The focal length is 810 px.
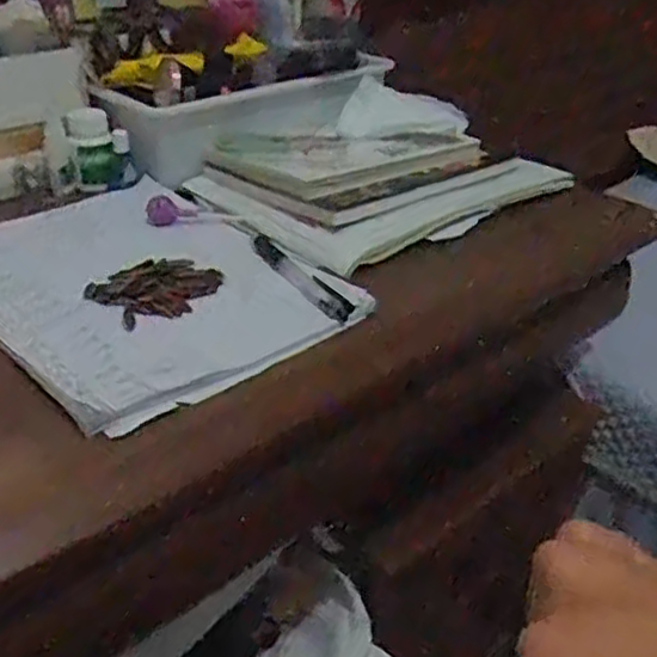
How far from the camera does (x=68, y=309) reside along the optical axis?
527 mm

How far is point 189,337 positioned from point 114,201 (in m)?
0.24

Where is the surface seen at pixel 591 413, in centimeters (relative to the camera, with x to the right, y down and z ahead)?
(26.9, 8.7, 82.7)

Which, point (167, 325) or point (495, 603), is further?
point (495, 603)

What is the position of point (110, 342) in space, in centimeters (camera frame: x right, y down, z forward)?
(-13.4, 0.8, 49.6)

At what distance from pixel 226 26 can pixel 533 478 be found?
560mm

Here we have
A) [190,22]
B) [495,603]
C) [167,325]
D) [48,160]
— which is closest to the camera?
[167,325]

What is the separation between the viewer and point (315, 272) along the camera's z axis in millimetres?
564

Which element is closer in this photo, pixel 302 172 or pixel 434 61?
pixel 302 172

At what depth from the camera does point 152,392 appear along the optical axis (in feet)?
1.48

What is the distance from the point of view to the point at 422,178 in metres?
0.69

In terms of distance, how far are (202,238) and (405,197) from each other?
0.553 ft

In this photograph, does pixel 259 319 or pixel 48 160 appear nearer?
pixel 259 319

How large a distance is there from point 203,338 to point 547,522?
520mm

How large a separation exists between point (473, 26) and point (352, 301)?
17.86 inches

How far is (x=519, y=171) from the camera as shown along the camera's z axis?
72.8cm

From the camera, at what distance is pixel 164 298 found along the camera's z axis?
53.7 cm

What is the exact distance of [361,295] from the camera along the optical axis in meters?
0.54

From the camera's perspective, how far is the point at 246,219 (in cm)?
64.6

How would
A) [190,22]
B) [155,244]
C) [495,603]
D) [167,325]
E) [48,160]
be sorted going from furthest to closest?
[495,603] → [190,22] → [48,160] → [155,244] → [167,325]

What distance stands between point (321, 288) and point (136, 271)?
0.13 metres

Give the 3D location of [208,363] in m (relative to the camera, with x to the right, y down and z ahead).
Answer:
(-0.071, 0.020, 0.475)

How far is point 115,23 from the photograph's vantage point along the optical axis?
73.6cm
